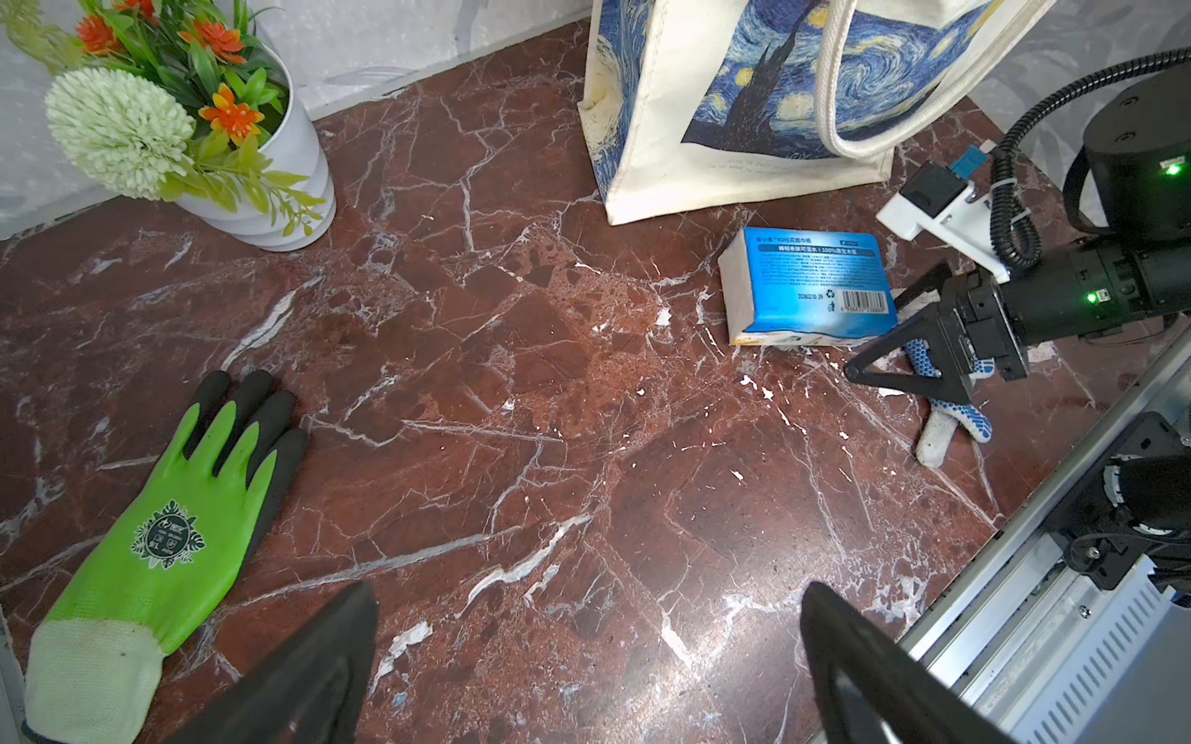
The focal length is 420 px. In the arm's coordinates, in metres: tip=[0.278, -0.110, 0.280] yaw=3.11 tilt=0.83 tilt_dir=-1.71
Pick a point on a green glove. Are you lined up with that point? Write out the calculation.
Green glove: pixel (151, 582)
Going straight down, the gripper lands at: (556, 555)
Offset right in the image ≈ -0.287 m
Offset up in the image ≈ -0.014 m
Image right, in the arm's axes = (cos(yaw), sin(yaw)) = (cos(3.11), sin(3.11)) = (-1.000, 0.032)
Image up, in the arm's axes = (-sin(yaw), cos(yaw)) = (-0.032, -1.000)
Move = offset right × image right + offset up × image up = -0.287 × (-1.000, 0.032) + (-0.014) × (-0.032, -1.000) = (0.287, 0.005) m
Target = tip + move = (0.278, -0.110) + (0.287, 0.005) = (0.565, -0.105) m
Length of the move = √(0.287² + 0.005²) = 0.287 m
Lined up (within 0.02 m)? 0.287 ≥ 0.02, so no
